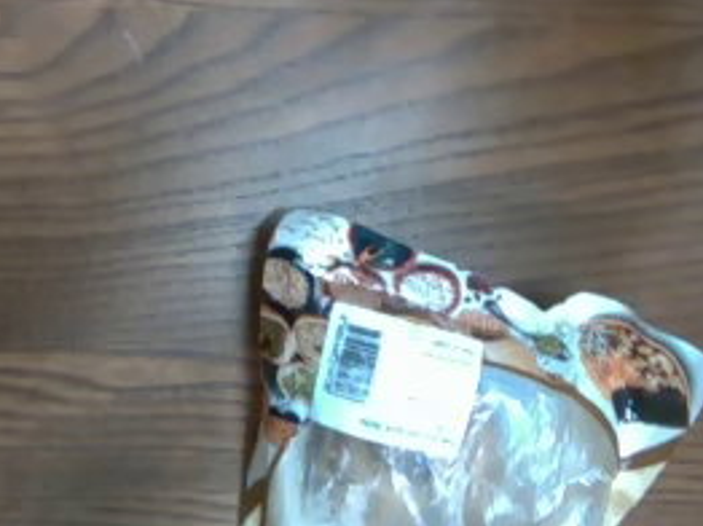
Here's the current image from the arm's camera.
Find the true width of the white barcode label at (401, 366). I need it in millimetres.

48

From this vantage point, how far off is the snack bag at (478, 417), in millimetres?

272

I'd like the distance from the camera to the white barcode label at (401, 366). I need it in millimetres.

271

